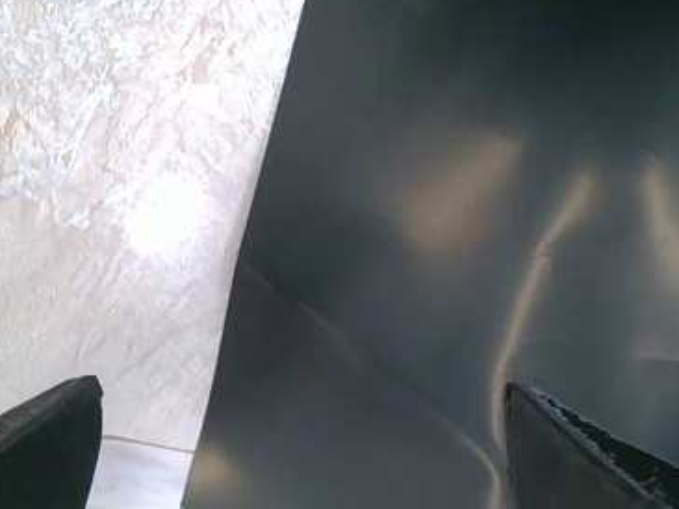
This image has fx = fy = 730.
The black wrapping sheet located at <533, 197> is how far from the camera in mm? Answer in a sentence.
The camera is separated from the black wrapping sheet located at <533, 197> by 246 millimeters.
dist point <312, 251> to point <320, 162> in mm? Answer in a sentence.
The vector from point <312, 251> to point <320, 162> has a length of 30 millimeters.
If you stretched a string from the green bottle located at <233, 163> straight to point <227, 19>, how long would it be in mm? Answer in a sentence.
I don't see the green bottle anywhere in the frame.
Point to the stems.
I can't spot any stems.
